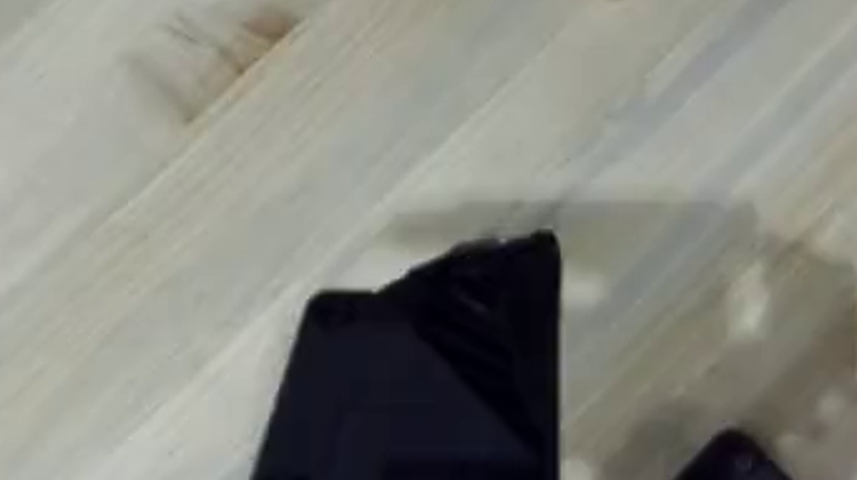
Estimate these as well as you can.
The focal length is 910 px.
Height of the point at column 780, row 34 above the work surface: 0.0 centimetres
